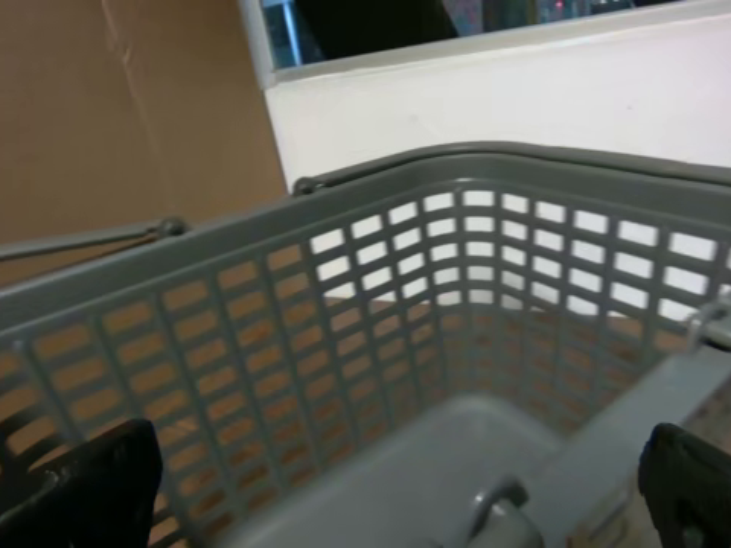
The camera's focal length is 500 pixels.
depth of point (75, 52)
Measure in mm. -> About 516 mm from the camera.
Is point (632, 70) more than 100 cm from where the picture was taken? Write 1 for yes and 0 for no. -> 0
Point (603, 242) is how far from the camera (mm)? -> That's 299 mm.
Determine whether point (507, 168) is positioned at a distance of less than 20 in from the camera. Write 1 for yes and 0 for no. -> 1
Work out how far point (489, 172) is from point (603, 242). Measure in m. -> Looks like 0.097 m.
